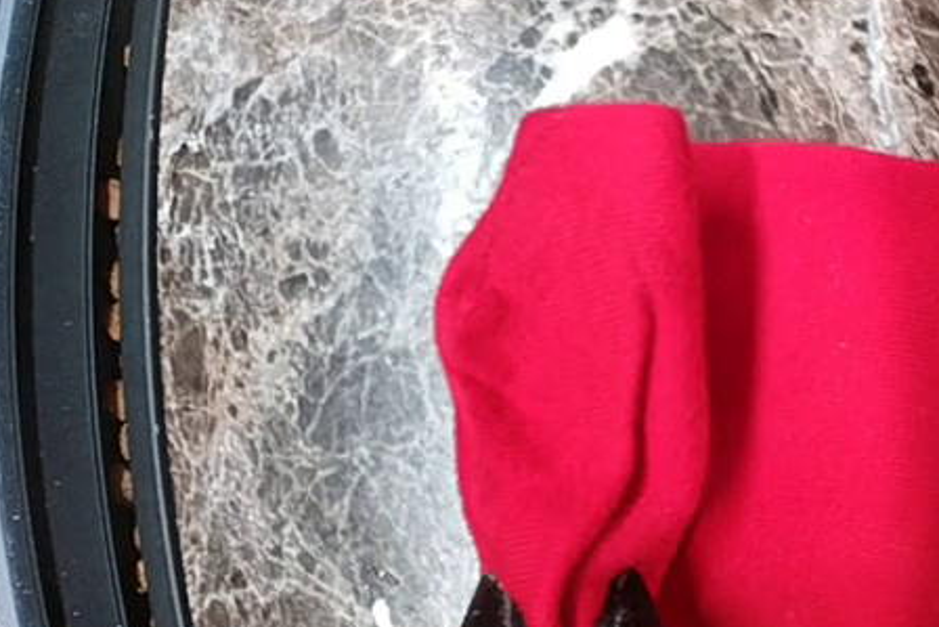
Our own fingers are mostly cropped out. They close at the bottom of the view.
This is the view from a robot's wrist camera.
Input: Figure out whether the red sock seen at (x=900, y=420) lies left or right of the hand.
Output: right
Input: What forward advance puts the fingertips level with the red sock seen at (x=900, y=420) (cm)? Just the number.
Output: 1.6
